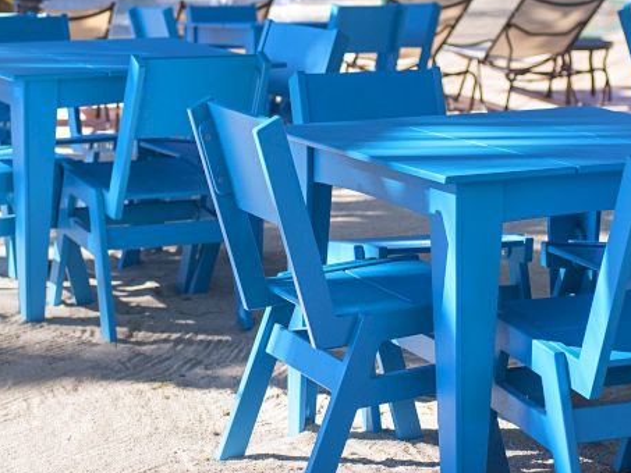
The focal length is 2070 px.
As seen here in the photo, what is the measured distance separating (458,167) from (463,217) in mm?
118

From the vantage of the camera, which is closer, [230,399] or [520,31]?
[230,399]

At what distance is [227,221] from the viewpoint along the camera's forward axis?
434cm

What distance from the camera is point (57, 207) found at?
21.3 feet

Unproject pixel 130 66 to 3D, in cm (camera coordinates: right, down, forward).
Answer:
(-53, -49, 592)

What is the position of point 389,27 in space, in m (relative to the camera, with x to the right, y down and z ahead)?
(0.34, -0.96, 9.46)

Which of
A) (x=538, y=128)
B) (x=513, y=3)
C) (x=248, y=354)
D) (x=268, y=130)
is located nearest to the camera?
(x=268, y=130)

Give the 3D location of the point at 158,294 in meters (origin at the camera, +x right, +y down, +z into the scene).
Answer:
(-0.52, 0.19, 6.87)

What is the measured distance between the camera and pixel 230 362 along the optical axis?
5808mm

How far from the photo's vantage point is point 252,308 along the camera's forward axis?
4.42m

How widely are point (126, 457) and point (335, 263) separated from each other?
0.66 m

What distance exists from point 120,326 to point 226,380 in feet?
2.67

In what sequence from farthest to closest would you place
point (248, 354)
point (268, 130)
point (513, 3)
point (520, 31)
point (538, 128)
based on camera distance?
point (513, 3)
point (520, 31)
point (248, 354)
point (538, 128)
point (268, 130)

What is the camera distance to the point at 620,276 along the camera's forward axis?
11.5ft

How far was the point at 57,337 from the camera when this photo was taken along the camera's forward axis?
613 cm

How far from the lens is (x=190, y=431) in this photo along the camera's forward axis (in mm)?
5027

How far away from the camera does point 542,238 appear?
323 inches

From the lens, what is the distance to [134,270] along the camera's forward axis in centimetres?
734

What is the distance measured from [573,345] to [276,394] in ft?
5.51

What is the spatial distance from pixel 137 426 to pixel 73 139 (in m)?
2.68

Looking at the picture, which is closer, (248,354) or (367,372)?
(367,372)

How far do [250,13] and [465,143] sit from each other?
270 inches
